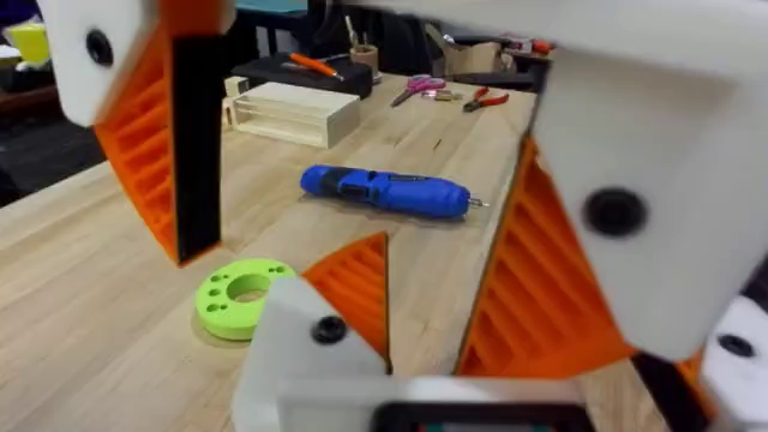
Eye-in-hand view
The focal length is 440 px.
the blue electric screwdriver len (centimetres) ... 23.0
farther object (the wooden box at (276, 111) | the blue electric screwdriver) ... wooden box
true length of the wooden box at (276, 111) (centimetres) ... 21.4
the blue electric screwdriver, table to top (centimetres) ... 4.4
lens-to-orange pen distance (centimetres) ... 80.5
